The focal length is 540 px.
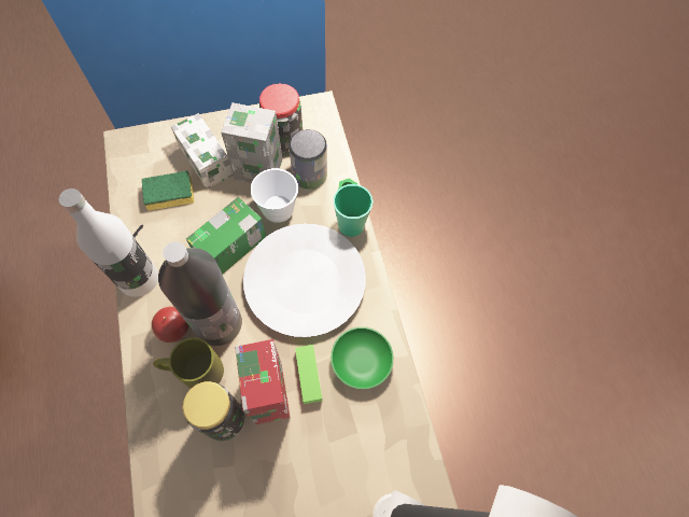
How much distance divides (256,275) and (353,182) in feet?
0.910

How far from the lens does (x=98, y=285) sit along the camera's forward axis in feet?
5.541

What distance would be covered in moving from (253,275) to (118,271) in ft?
0.781

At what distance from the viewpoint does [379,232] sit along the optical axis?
179.0 centimetres

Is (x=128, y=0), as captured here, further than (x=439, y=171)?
No

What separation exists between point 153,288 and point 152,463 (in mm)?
315

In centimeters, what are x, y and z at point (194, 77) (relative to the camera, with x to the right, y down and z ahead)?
(-34.6, -41.8, 124.7)

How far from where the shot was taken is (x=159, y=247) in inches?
42.01

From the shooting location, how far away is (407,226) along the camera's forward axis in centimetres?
180.1

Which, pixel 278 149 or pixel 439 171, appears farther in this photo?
pixel 439 171

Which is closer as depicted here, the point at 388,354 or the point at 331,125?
the point at 388,354

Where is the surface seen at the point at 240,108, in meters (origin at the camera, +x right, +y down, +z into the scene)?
(-0.195, -0.281, 1.013)

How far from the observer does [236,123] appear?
3.277ft

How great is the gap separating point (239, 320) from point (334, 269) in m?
0.205

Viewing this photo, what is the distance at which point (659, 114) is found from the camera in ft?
6.628

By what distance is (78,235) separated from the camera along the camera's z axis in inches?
33.13

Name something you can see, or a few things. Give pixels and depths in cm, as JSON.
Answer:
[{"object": "bowl", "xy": [362, 358], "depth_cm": 98.1}, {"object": "box", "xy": [262, 381], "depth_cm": 80.9}, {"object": "plate", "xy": [304, 280], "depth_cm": 104.0}, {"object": "jar", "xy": [213, 410], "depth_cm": 79.3}]

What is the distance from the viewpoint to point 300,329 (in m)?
0.988
